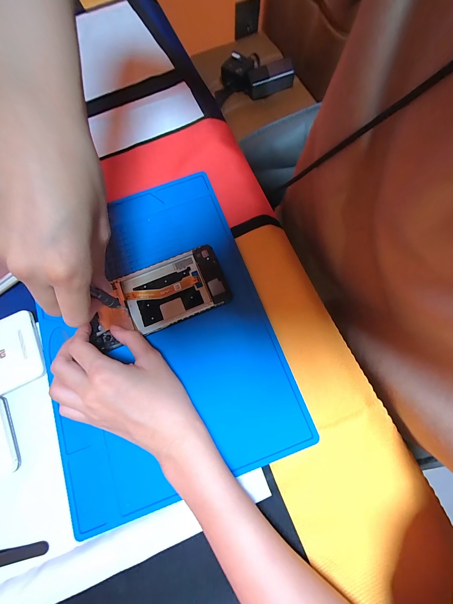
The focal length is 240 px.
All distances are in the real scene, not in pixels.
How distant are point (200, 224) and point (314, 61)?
0.762 meters

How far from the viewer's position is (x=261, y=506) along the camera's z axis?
20.9cm

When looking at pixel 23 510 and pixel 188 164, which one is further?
pixel 188 164

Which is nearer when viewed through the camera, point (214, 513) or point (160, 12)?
point (214, 513)

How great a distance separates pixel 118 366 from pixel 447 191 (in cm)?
27.0

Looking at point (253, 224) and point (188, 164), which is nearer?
point (253, 224)

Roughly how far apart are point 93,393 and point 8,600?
19.0 centimetres

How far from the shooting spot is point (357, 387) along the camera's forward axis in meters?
0.238

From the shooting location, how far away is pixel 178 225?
28.3cm

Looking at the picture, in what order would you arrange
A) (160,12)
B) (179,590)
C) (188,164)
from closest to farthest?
(179,590) → (188,164) → (160,12)

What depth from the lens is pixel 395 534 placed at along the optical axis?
7.86 inches

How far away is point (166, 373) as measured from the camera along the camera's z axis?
0.210 m

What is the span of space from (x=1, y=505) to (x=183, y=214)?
0.330m

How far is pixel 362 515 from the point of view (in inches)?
8.17

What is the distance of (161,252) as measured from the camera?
0.273m

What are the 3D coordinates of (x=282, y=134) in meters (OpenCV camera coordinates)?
(0.117, -0.351, 0.506)

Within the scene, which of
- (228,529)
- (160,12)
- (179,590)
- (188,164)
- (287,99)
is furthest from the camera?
(287,99)

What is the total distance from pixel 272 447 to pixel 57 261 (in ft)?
0.733

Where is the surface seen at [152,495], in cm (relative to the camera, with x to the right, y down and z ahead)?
(-6.5, 17.1, 21.3)

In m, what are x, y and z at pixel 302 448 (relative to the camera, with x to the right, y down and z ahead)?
(0.068, 0.131, 0.216)

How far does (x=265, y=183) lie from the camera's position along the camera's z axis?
21.46 inches

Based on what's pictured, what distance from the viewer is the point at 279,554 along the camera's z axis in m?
0.166

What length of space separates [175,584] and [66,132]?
0.327 metres
